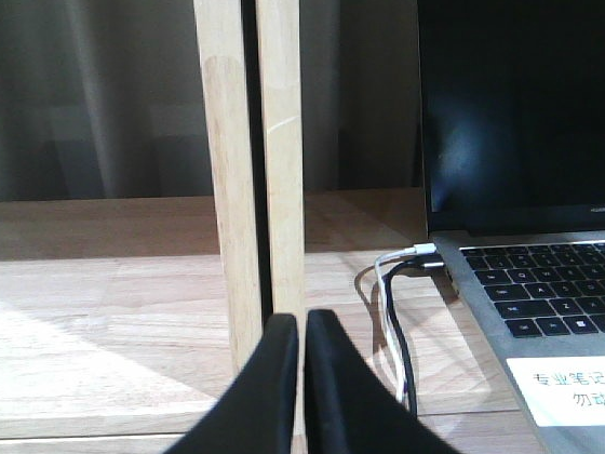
The camera is separated from pixel (78, 135) by 62.7 cm.
The camera is separated from pixel (516, 224) by 47.1 cm.
The camera is separated from pixel (507, 216) by 47.1 cm.
The camera is separated from pixel (510, 396) by 32.3 cm.
The camera is separated from pixel (565, 14) by 46.0 cm.
The camera is separated from pixel (521, 293) by 38.8 cm.
The straight-line distance between pixel (516, 224) and pixel (78, 135) is 48.8 cm.
